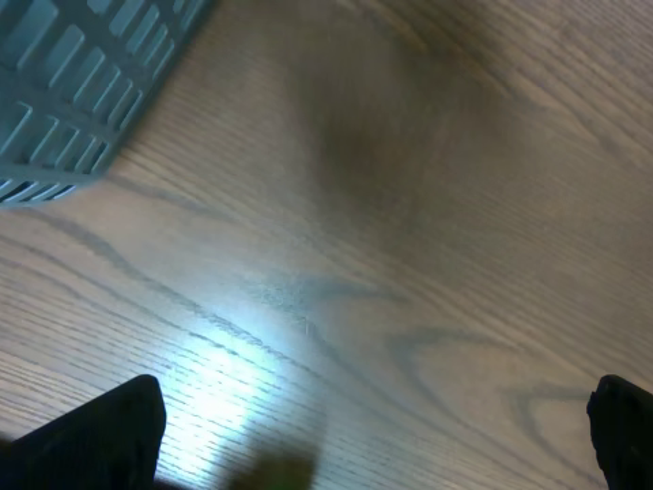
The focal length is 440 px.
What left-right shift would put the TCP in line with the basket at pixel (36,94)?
134 millimeters left.
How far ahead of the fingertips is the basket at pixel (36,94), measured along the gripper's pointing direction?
112 millimeters.
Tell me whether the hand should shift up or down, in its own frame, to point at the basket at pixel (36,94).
Up.
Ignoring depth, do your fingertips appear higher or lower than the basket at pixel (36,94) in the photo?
Lower.
